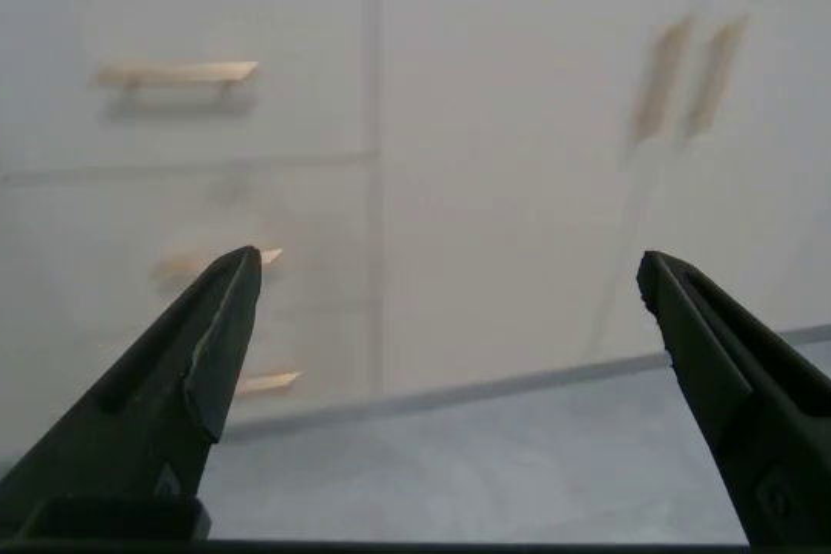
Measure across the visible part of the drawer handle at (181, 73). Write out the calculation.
True size ≈ 15.1 cm
Endpoints: (96, 75), (251, 73)
Size in the image = √((251 − 96)² + (75 − 73)²) = 155 px
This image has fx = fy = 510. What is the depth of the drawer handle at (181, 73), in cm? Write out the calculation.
Distance = focal length × true size ÷ size in the image = 510 × 15.1 ÷ 155 = 49.7 cm
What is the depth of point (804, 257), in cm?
99.8
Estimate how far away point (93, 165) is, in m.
0.55
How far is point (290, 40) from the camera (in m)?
0.54
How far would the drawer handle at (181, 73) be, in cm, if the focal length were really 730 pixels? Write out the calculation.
Distance = focal length × true size ÷ size in the image = 730 × 15.1 ÷ 155 = 71.1 cm
